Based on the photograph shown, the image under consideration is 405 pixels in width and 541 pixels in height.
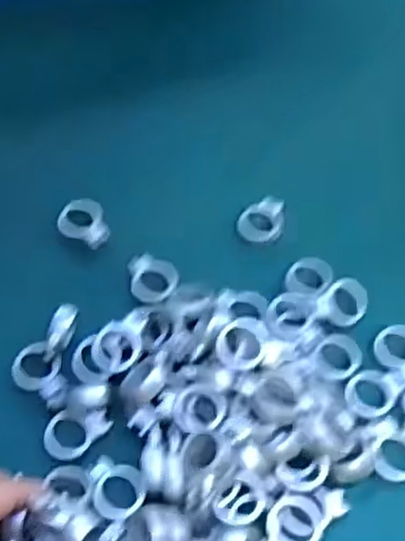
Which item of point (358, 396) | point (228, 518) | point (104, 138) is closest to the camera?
point (228, 518)

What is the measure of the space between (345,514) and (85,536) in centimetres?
13.4

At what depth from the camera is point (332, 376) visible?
0.42m

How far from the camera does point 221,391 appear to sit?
15.32 inches

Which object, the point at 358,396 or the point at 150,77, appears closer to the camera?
the point at 358,396

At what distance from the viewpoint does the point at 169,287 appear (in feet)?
1.45

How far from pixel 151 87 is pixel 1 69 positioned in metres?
0.12

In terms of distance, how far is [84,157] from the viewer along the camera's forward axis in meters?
0.55

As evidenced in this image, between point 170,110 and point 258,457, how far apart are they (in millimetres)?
310

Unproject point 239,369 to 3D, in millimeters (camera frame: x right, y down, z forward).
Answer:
(19, 52, 390)

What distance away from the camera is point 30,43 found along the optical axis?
0.59 m

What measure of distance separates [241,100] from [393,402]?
286 millimetres

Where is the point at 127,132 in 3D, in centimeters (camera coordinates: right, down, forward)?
(-5.8, -10.6, 56.7)

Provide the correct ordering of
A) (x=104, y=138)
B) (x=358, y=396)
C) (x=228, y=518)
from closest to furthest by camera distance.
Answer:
(x=228, y=518)
(x=358, y=396)
(x=104, y=138)

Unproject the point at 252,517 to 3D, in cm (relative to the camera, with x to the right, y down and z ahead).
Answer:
(2.4, 12.1, 36.5)

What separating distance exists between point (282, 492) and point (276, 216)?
0.18m

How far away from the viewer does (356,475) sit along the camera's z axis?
0.38 m

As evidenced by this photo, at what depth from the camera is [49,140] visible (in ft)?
1.80

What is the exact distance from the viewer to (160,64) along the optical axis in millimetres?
608

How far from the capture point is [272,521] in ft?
1.20

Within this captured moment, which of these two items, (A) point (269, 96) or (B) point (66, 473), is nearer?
(B) point (66, 473)
